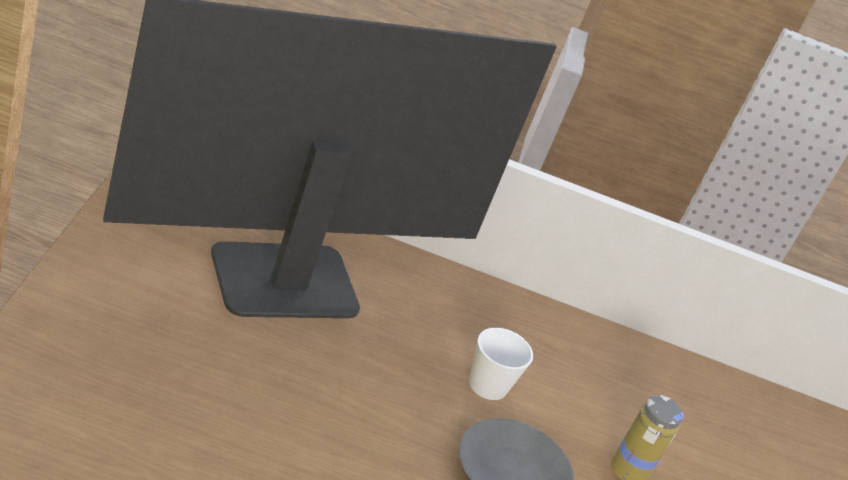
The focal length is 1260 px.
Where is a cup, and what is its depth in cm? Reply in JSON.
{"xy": [501, 353], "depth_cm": 196.6}
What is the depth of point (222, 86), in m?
1.725
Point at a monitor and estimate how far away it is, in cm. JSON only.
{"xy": [313, 139], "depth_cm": 183.2}
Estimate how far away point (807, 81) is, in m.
3.167
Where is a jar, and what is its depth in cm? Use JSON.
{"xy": [647, 439], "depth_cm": 182.6}
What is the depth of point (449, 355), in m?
1.990
